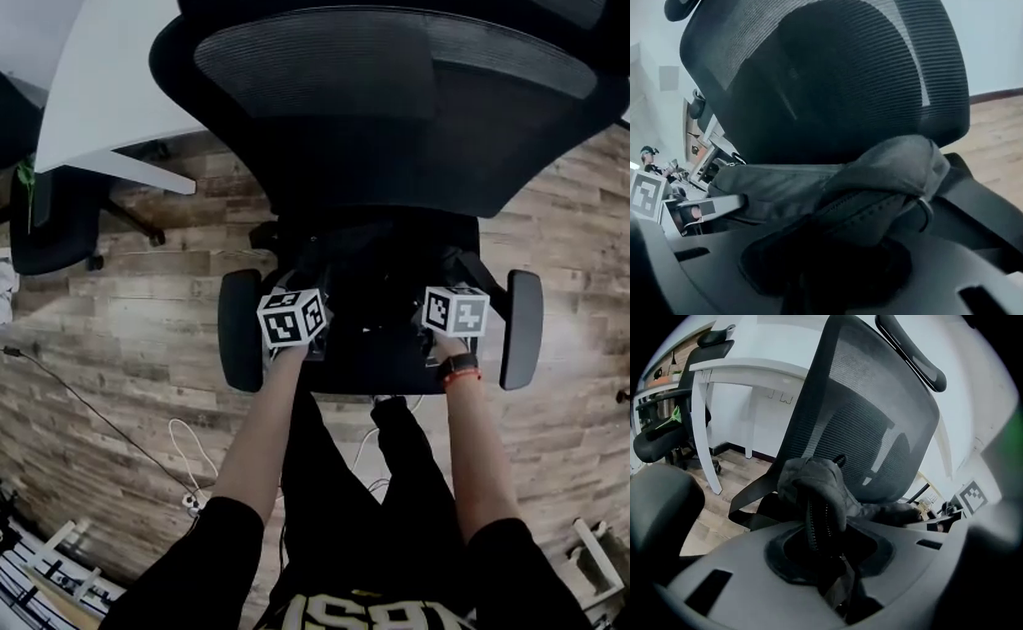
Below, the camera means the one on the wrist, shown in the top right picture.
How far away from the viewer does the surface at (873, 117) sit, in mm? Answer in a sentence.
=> The camera is separated from the surface at (873, 117) by 143 millimetres.
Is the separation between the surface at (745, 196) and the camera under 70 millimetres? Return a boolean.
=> False
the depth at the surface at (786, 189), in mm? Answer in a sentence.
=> The z-distance from the camera to the surface at (786, 189) is 164 millimetres.
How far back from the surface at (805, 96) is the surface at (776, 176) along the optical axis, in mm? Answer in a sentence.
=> The camera's distance to the surface at (776, 176) is greater than its distance to the surface at (805, 96) by 27 millimetres.
